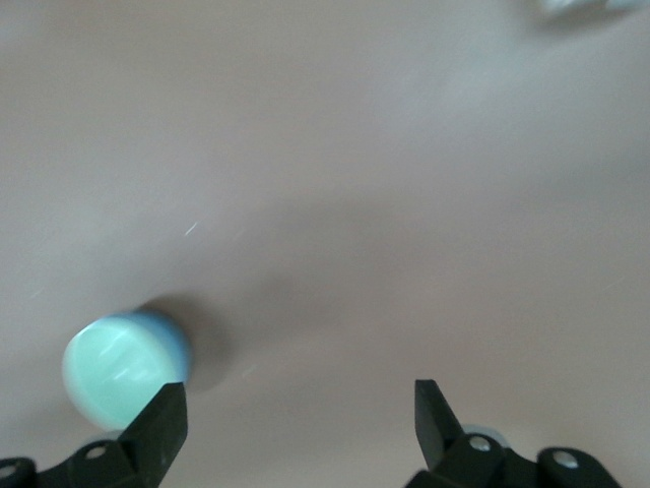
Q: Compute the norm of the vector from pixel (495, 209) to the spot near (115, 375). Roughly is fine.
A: About 461 mm.
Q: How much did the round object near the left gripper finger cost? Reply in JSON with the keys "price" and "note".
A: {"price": null, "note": "The price can't be told from the photo."}
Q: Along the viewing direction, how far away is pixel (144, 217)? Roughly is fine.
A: About 473 mm.
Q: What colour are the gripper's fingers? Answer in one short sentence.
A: The gripper's fingers are black.
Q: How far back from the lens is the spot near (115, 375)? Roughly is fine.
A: About 444 mm.
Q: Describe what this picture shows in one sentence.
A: A robot gripper's two black fingers reach in from the bottom over a plain greyish surface, with a round pale green and blue object near the left finger and part of another pale object at the top right edge.
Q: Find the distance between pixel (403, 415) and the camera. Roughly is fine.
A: About 487 mm.
